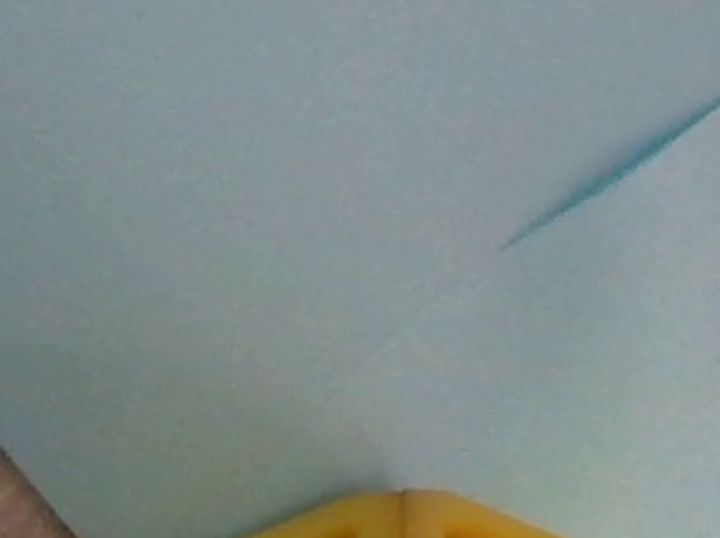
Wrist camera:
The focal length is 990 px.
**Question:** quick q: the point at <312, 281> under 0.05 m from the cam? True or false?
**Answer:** false

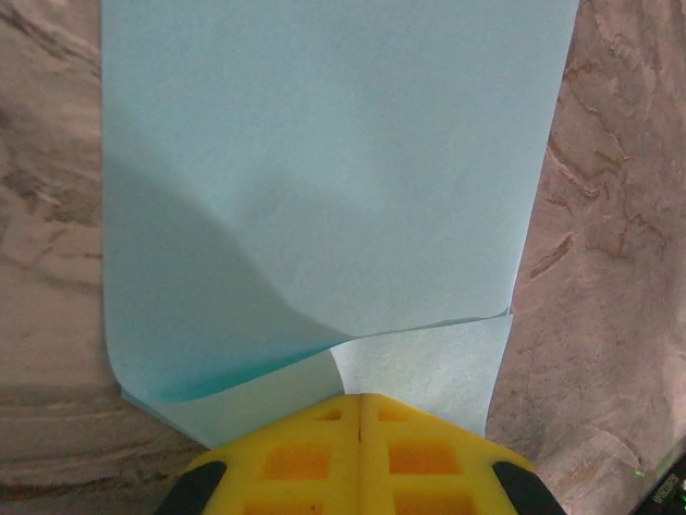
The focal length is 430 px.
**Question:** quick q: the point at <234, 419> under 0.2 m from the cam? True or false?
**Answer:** true

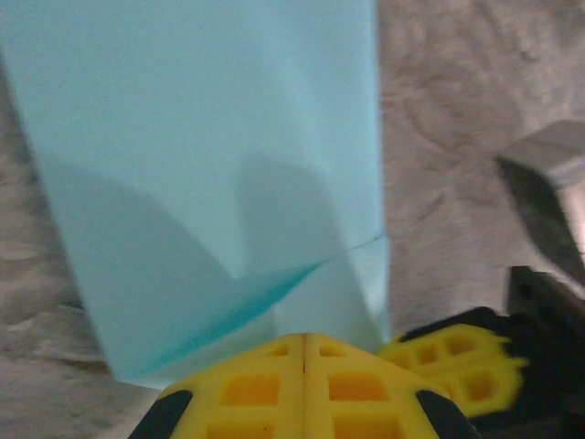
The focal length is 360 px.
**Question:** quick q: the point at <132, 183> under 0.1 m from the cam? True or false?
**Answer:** true

